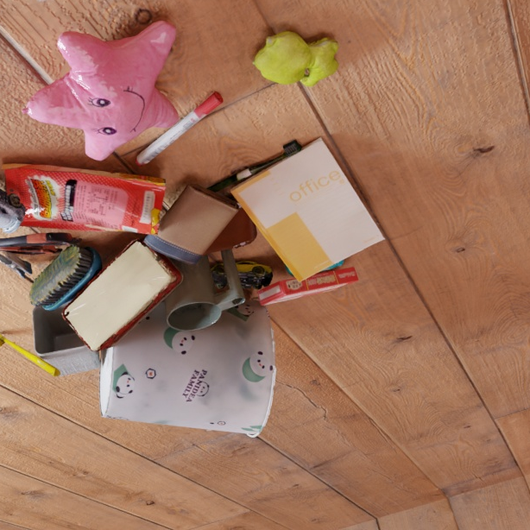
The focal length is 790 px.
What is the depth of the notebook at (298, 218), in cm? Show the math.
Opposite edges: (276, 163), (339, 262)
True size ≈ 16.7 cm
Size in the image = sqrt((339 - 276)^2 + (262 - 163)^2) = 117 px
Depth = focal length * true size / size in the image = 790 * 16.7 / 117 = 112.8 cm
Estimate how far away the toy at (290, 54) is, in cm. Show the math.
Opposite edges: (256, 53), (337, 68)
True size ≈ 9.6 cm
Size in the image = sqrt((337 - 256)^2 + (68 - 53)^2) = 82 px
Depth = focal length * true size / size in the image = 790 * 9.6 / 82 = 92.5 cm
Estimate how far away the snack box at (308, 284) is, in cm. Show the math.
Opposite edges: (258, 297), (356, 273)
True size ≈ 16.4 cm
Size in the image = sqrt((356 - 258)^2 + (297 - 273)^2) = 101 px
Depth = focal length * true size / size in the image = 790 * 16.4 / 101 = 128.3 cm
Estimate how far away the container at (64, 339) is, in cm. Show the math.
Opposite edges: (33, 307), (88, 371)
True size ≈ 13.7 cm
Size in the image = sqrt((88 - 33)^2 + (371 - 307)^2) = 84 px
Depth = focal length * true size / size in the image = 790 * 13.7 / 84 = 128.8 cm
